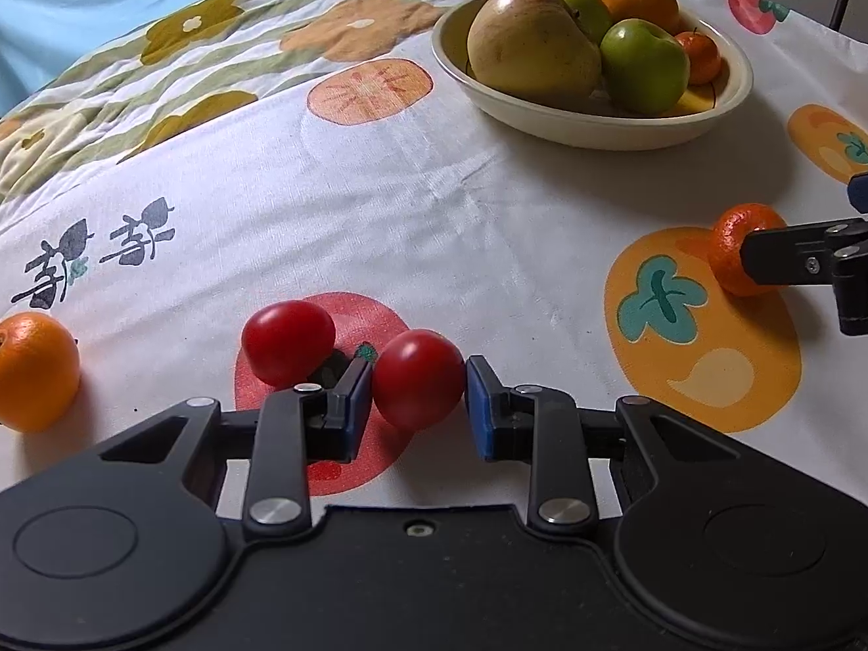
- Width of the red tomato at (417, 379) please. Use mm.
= 31
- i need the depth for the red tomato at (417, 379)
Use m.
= 0.141
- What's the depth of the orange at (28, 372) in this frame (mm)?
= 155
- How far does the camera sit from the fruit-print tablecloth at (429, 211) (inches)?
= 9.0
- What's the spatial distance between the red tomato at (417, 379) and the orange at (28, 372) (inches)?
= 6.6
